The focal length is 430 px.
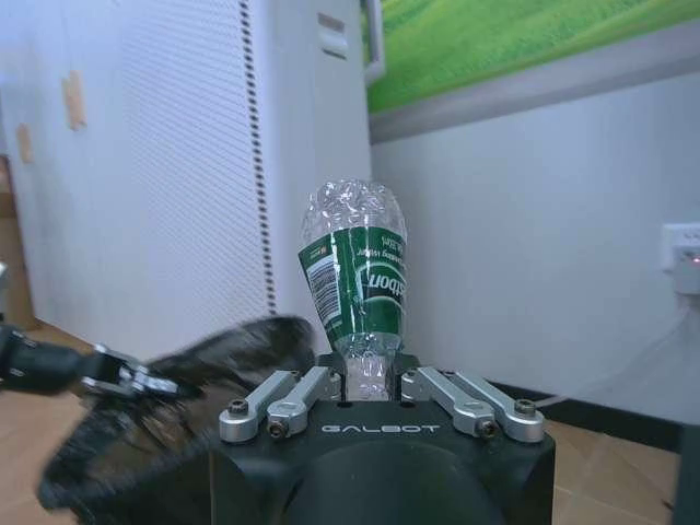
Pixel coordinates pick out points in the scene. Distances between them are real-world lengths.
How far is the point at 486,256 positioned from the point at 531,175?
0.21 m

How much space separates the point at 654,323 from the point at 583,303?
0.12 m

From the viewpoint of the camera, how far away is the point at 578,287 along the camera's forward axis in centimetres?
88.4

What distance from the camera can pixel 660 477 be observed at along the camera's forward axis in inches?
29.09

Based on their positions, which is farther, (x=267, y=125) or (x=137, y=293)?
(x=137, y=293)

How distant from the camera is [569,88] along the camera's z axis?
0.84m

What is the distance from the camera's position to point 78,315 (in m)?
1.67

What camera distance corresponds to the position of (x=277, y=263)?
0.74m

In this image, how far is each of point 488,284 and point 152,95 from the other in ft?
2.89

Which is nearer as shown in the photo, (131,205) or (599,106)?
(599,106)

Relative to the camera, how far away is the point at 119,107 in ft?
3.69

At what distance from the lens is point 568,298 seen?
35.47 inches

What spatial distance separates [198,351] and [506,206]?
764 mm

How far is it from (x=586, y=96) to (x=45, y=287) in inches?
87.85

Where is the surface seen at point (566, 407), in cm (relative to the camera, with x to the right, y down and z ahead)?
(48.3, 30.9, 92.6)

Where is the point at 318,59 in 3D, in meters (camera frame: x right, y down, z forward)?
(-0.048, -0.380, 0.779)

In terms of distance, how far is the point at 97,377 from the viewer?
0.39m

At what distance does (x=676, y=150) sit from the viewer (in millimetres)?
740

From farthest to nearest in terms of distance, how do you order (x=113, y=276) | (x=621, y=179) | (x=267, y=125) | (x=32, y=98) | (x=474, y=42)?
(x=32, y=98) → (x=113, y=276) → (x=474, y=42) → (x=621, y=179) → (x=267, y=125)

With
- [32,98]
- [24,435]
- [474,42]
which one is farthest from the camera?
[32,98]

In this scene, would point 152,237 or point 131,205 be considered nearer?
point 152,237

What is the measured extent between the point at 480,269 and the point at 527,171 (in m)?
0.25

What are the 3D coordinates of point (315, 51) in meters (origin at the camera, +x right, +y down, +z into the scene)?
(-0.054, -0.390, 0.772)
